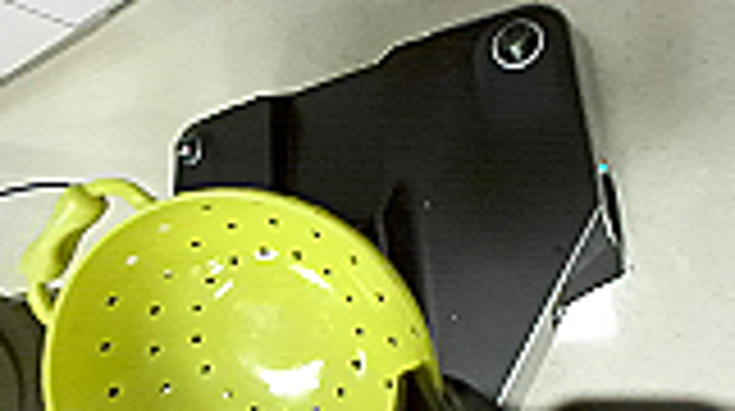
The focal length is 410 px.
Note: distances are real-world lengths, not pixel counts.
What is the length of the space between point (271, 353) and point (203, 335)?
27 millimetres

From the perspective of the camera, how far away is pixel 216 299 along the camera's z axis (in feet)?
0.509

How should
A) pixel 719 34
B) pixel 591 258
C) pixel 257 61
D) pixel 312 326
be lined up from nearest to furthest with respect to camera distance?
pixel 312 326, pixel 591 258, pixel 719 34, pixel 257 61

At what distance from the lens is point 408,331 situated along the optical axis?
5.77 inches

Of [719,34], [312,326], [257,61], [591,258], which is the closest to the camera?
[312,326]

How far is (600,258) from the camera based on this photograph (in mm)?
445

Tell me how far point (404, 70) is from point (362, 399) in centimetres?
44.5

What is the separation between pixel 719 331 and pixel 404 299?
2.262 feet

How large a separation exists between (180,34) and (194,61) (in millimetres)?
107

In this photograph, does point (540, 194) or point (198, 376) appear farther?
point (540, 194)

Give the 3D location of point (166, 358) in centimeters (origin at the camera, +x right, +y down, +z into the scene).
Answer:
(-7.4, 5.6, 15.1)

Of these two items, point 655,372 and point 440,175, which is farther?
point 655,372

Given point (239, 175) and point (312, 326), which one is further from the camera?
point (239, 175)

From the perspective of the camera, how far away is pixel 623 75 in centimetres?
65.4

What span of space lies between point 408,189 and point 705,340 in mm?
508

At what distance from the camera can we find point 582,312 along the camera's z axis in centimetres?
67.4

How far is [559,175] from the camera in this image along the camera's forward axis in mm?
428

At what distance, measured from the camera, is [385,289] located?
0.147 m

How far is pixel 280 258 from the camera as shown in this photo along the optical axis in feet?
0.495

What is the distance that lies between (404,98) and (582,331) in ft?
1.583

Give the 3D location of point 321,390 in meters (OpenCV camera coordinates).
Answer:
(-0.017, 0.068, 0.152)

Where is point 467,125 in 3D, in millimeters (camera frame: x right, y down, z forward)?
(116, -92, 477)

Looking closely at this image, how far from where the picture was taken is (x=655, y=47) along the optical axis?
63.8cm
